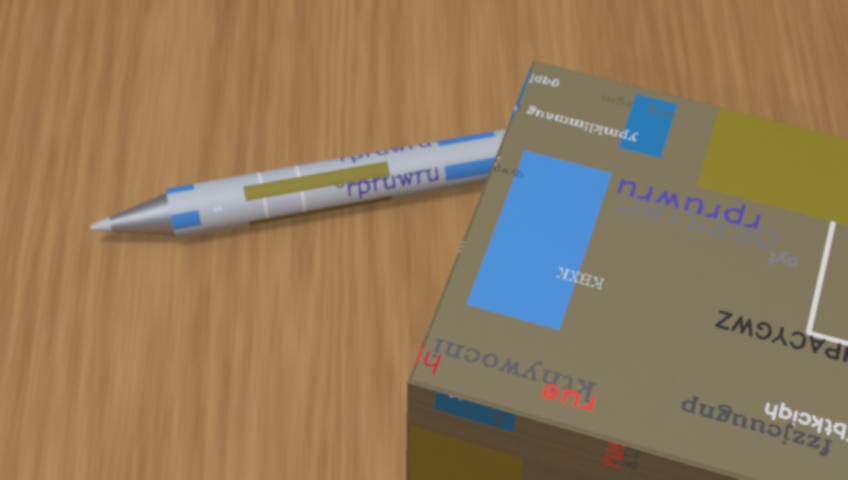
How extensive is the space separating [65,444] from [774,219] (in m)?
0.18

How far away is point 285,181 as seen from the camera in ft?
1.43

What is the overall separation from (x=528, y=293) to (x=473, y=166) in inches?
3.53

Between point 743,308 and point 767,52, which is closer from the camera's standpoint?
point 743,308

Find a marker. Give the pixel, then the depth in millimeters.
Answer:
[311, 188], 436 millimeters

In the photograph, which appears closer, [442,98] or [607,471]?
[607,471]

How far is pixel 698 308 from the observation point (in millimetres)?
358

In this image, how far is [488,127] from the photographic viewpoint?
18.34 inches

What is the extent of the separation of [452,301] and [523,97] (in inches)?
2.46

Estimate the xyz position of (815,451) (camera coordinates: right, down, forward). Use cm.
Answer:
(8.1, 4.4, 33.7)

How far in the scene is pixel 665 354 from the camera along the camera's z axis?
13.82 inches

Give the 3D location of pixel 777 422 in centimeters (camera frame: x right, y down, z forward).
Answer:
(7.4, 3.8, 34.1)

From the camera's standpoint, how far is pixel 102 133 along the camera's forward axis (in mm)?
462

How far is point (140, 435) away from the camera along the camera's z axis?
0.41 m

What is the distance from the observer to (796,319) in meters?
0.36

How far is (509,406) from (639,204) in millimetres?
63

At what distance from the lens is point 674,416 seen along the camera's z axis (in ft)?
1.12
